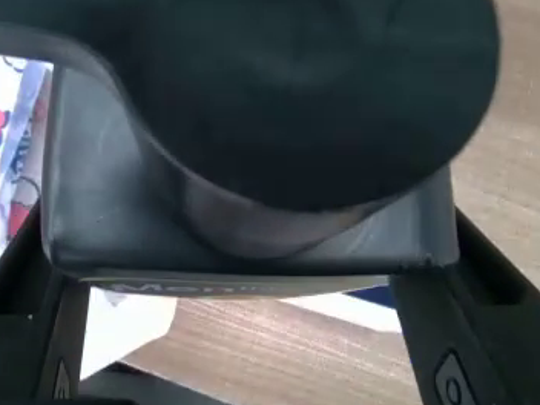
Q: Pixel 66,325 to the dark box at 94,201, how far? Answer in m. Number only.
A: 0.028
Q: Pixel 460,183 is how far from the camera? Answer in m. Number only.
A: 0.420
